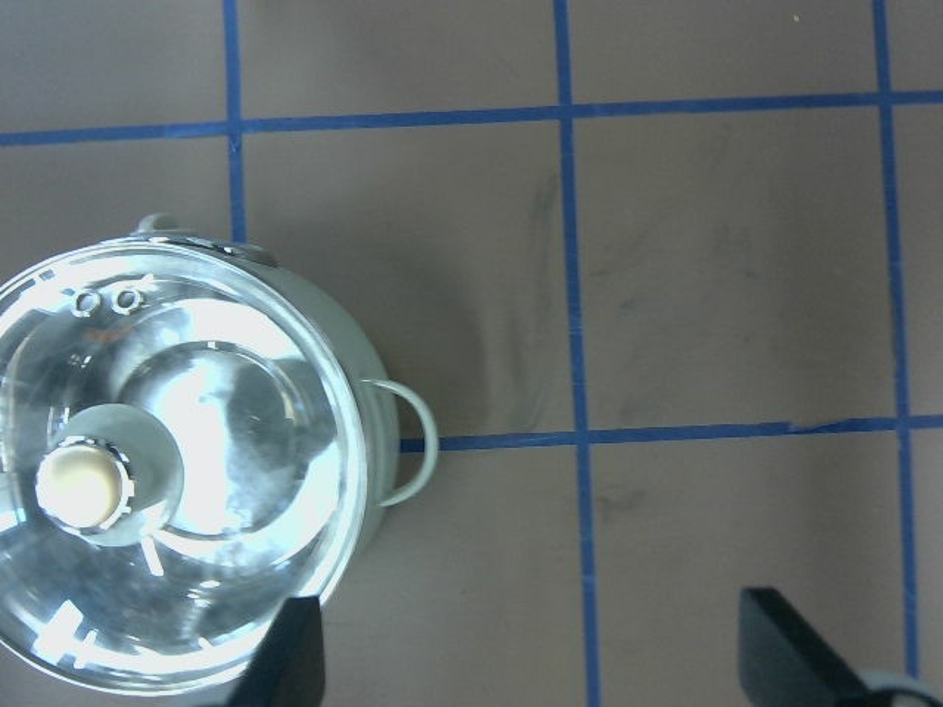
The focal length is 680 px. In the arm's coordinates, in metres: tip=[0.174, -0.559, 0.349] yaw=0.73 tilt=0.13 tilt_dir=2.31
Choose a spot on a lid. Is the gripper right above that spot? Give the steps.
Lid: pixel (136, 516)
Spot straight below the gripper: (494, 450)
Offset right in the image ~ -0.178 m
Offset up in the image ~ -0.011 m
Image right, in the arm's axes = (cos(yaw), sin(yaw)) = (cos(0.73), sin(0.73)) = (0.745, 0.667)
Image up, in the arm's axes = (-sin(yaw), cos(yaw)) = (-0.667, 0.745)
Move = offset right * image right + offset up * image up = -0.178 * (0.745, 0.667) + (-0.011) * (-0.667, 0.745) = (-0.125, -0.127) m
Target = tip + move = (0.174, -0.559) + (-0.125, -0.127) = (0.049, -0.686) m
Distance to move = sqrt((-0.125)**2 + (-0.127)**2) = 0.178 m
Lined up (within 0.02 m)? 0.178 >= 0.02, so no
